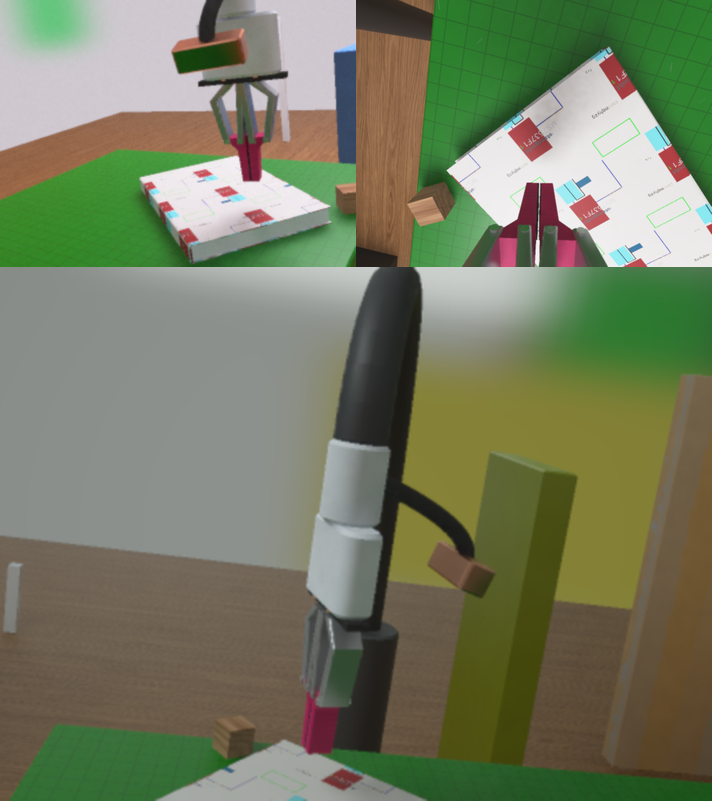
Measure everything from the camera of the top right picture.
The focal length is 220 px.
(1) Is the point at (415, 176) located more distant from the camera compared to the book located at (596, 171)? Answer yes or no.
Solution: yes
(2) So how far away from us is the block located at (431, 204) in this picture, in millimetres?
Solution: 196
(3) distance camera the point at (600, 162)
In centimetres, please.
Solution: 18.1
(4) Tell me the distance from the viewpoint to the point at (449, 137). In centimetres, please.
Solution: 20.3
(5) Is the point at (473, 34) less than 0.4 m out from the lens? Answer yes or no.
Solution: yes
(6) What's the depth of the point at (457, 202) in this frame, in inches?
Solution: 8.8
